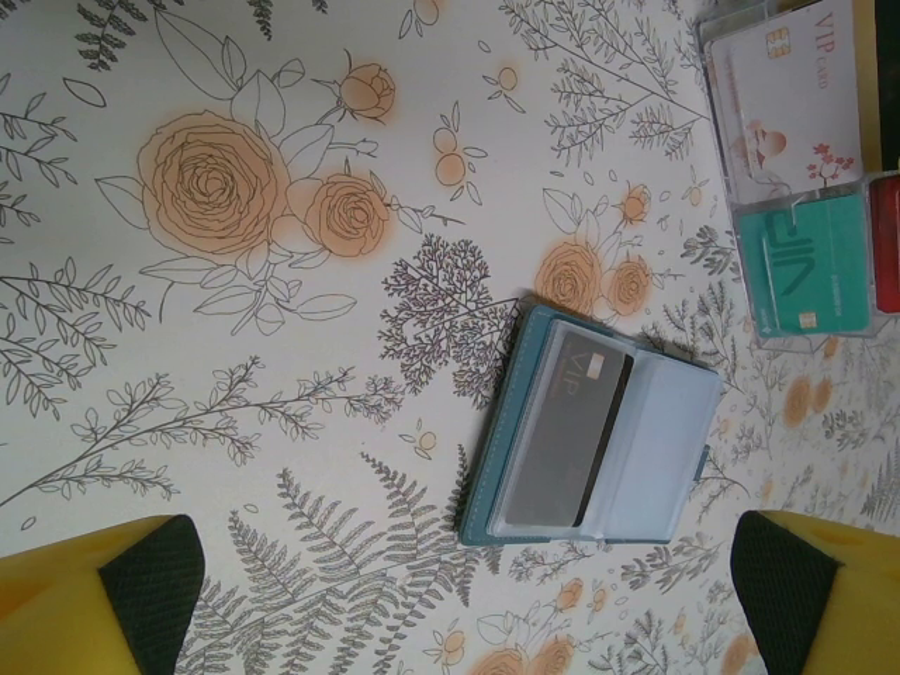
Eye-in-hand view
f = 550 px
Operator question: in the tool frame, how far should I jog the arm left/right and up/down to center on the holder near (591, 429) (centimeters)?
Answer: right 6.0 centimeters, then down 7.6 centimeters
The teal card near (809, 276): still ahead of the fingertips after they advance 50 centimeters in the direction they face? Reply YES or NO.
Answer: NO
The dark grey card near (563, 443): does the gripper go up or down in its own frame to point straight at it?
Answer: down
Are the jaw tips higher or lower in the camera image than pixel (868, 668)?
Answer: higher
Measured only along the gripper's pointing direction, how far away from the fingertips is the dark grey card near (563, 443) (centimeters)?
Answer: ~12.8 centimeters
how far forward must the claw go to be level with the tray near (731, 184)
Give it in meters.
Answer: ~0.228 meters
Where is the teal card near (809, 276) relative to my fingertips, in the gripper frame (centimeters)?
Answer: right 19.4 centimeters, then down 2.9 centimeters, then forward 21.8 centimeters
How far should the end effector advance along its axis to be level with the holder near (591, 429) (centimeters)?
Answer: ~13.9 centimeters
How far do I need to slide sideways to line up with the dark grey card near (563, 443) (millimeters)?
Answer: right 45 millimeters
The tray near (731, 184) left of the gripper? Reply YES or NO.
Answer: NO
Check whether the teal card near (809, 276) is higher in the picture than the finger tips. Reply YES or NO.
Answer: YES
